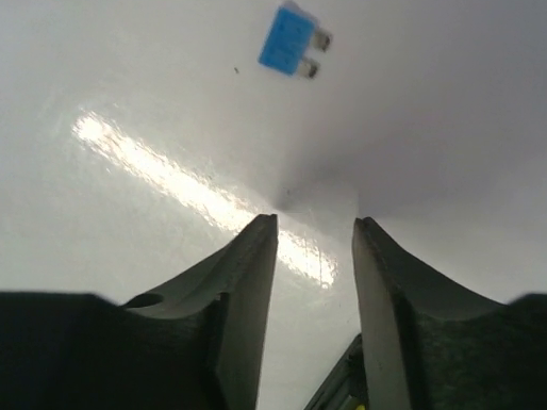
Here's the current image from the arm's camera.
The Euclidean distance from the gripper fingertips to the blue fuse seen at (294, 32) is 65 mm.
